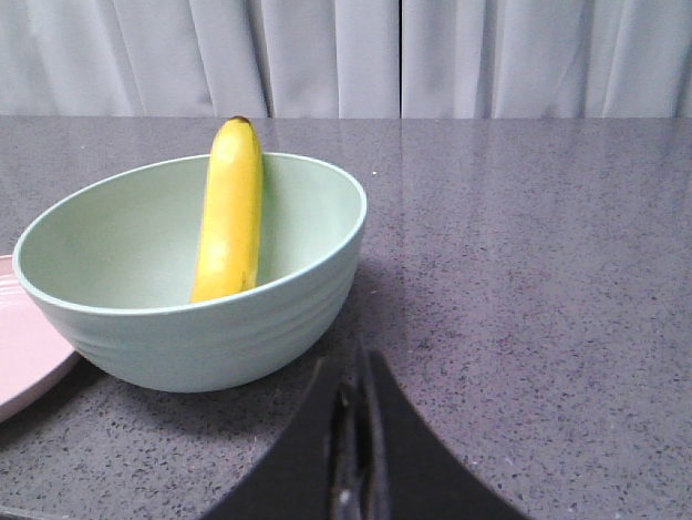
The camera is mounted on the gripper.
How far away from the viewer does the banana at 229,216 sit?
about 35.3 cm
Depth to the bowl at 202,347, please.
about 26.0 cm
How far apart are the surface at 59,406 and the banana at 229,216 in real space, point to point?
about 15.2 cm
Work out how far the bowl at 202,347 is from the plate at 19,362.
about 18.2 cm
